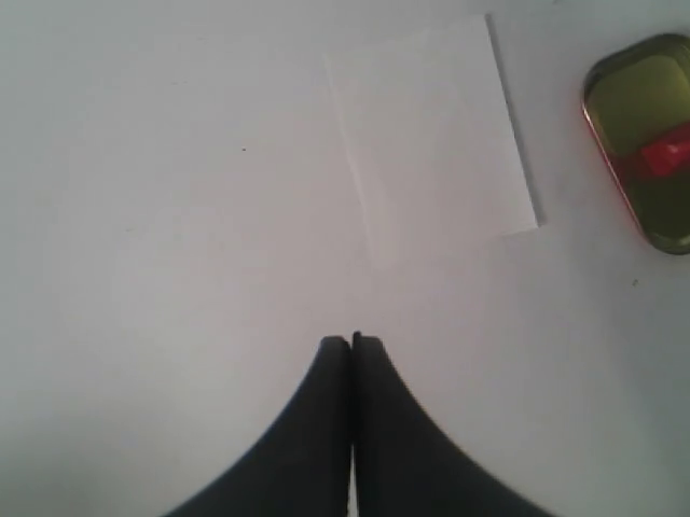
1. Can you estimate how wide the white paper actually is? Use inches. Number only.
4.1
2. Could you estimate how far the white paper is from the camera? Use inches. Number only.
13.4
